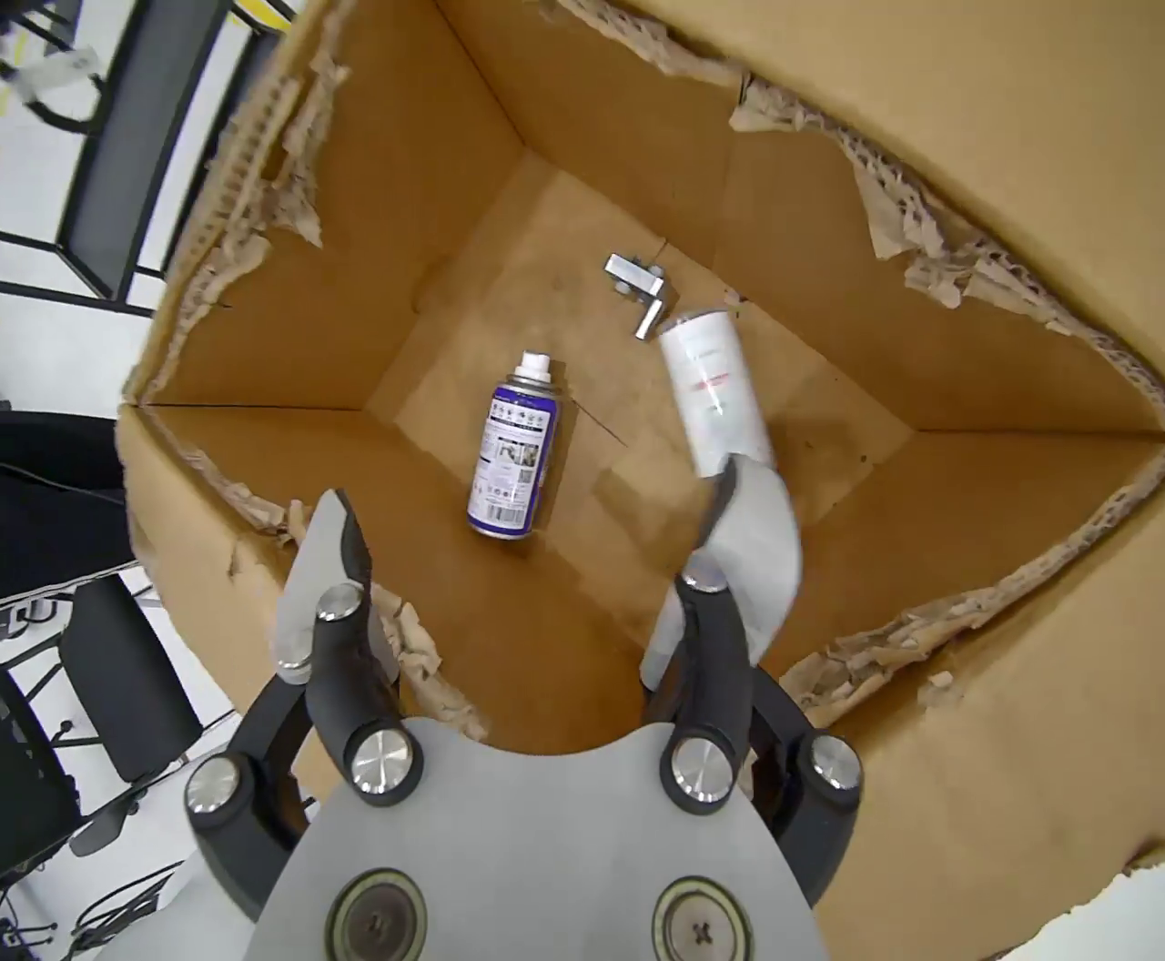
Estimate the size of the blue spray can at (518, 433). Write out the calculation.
True span ≈ 11.7 cm
Endpoints: (496, 537), (536, 353)
Span in pixels = √((536 − 496)² + (537 − 353)²) = 188 px
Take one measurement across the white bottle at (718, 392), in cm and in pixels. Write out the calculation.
True span ≈ 4.1 cm
Endpoints: (677, 404), (750, 383)
Span in pixels = √((750 − 677)² + (404 − 383)²) = 76 px
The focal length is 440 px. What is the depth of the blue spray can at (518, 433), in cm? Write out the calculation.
Depth = focal length × true span / span in pixels = 440 × 11.7 / 188 = 27.4 cm
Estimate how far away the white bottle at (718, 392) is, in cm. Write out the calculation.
Depth = focal length × true span / span in pixels = 440 × 4.1 / 76 = 23.7 cm
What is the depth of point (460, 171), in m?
0.243
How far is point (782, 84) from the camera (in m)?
0.102
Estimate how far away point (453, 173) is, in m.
0.239
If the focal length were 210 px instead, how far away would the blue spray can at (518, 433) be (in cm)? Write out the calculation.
Depth = focal length × true span / span in pixels = 210 × 11.7 / 188 = 13.1 cm
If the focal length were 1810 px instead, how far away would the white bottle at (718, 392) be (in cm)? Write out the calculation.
Depth = focal length × true span / span in pixels = 1810 × 4.1 / 76 = 97.6 cm
